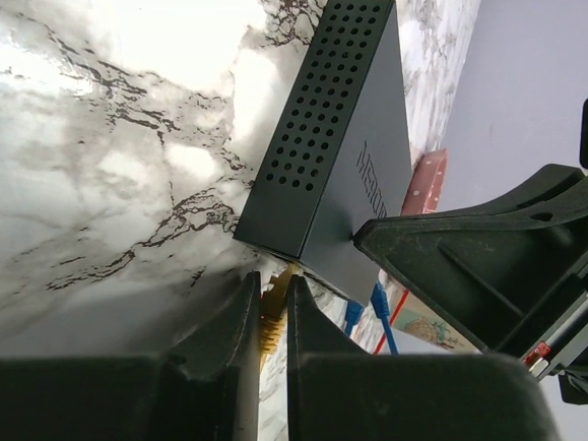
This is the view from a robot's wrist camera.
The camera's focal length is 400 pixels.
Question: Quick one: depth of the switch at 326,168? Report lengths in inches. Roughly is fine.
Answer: 5

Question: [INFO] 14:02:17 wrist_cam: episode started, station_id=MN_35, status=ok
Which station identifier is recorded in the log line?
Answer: The recorded station identifier is MN_35.

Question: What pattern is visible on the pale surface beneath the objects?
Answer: The pale surface has a marble pattern with dark, irregular veins.

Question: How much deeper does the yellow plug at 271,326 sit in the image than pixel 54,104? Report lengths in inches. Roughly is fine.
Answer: 1

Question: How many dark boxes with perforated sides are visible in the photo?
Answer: There is one dark box with a perforated side.

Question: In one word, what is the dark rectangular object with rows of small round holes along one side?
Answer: Box

